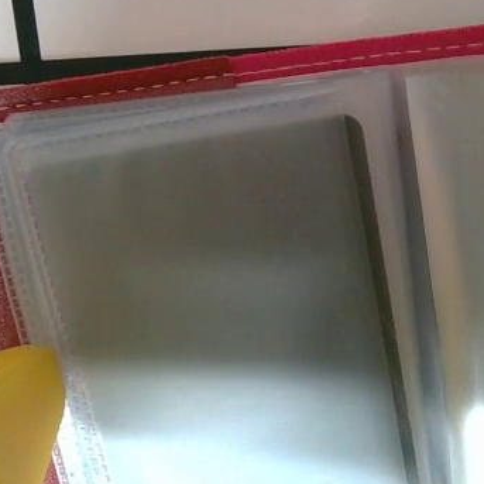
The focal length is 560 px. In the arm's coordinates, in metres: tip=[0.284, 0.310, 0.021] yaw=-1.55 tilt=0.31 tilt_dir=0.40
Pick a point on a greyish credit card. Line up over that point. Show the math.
Greyish credit card: pixel (219, 289)
Spot straight below the gripper: (299, 372)
Gap right in the picture ≈ -0.013 m
Gap up in the picture ≈ 0.014 m
Picture right, in the arm's axes = (cos(yaw), sin(yaw)) = (cos(-1.55), sin(-1.55)) = (0.021, -1.000)
Picture up, in the arm's axes = (-sin(yaw), cos(yaw)) = (1.000, 0.021)
Move = gap right · picture right + gap up · picture up = -0.013 · (0.021, -1.000) + 0.014 · (1.000, 0.021) = (0.014, 0.013) m
New position = tip + move = (0.284, 0.310) + (0.014, 0.013) = (0.298, 0.323) m
Distance to move = √(0.014² + 0.013²) = 0.019 m
Lined up before the move (within 0.02 m)? 0.019 < 0.02, so yes
